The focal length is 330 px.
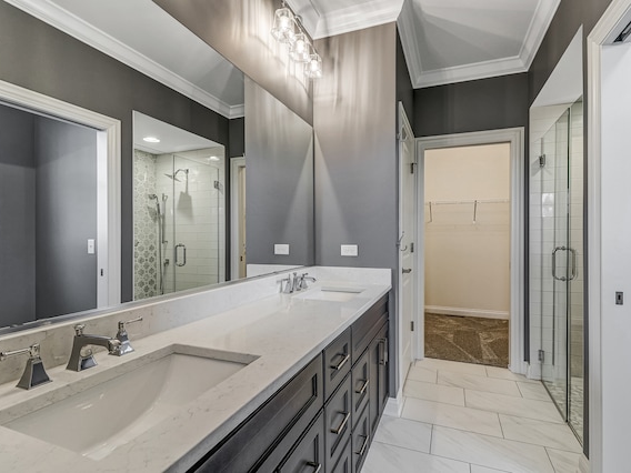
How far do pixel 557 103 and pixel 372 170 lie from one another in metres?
1.56

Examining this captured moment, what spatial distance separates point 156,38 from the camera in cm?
124

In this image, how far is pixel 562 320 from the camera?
232 centimetres

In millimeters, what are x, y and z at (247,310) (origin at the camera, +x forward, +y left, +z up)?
(1590, 318, -348)

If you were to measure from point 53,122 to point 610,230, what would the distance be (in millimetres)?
2050

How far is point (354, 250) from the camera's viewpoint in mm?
2351

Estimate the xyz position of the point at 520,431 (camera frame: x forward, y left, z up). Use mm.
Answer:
(2051, -1294, -1228)

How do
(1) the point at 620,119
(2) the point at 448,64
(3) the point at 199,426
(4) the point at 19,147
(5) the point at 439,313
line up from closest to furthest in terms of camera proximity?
(3) the point at 199,426 < (4) the point at 19,147 < (1) the point at 620,119 < (2) the point at 448,64 < (5) the point at 439,313

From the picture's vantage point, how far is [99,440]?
830 mm

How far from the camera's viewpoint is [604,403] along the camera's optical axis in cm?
141

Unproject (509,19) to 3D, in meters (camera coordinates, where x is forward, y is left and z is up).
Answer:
(2.33, -1.39, 1.55)

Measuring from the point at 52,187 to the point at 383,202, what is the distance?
1.79m

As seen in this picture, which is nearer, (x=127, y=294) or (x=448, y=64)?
(x=127, y=294)

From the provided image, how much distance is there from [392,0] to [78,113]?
2.04m

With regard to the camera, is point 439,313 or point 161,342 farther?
point 439,313

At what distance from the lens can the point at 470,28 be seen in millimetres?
2443

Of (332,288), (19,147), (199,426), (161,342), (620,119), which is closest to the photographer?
(199,426)

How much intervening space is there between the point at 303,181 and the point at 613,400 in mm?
2005

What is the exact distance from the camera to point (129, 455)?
538 millimetres

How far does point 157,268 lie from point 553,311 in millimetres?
2796

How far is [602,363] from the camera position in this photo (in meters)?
1.41

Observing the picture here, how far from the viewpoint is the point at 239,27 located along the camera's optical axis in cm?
172

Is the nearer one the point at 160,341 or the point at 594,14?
the point at 160,341
